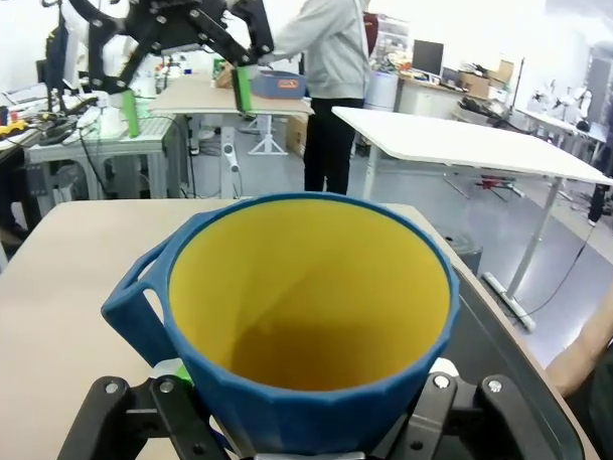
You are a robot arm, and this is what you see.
Please compare point (377, 411) and point (87, 146) and say which is nearer to the camera.

point (377, 411)

Determine the distance from point (210, 243) to point (377, 411). Answer in centimetres. Number only.

7.0

How much farther into the scene does point (473, 325) lie than point (214, 34)? Answer in centimetres. Number only.

10.5

Looking at this photo, what's the depth of point (59, 358)? Answer in centimetres. Number only.

25.4

Is it the case that point (210, 243) is closer to the camera than point (357, 415)? True or false?

False

Estimate the real-world distance between point (59, 358) and point (473, 325). Answer in centimetres. Number only.

40.8

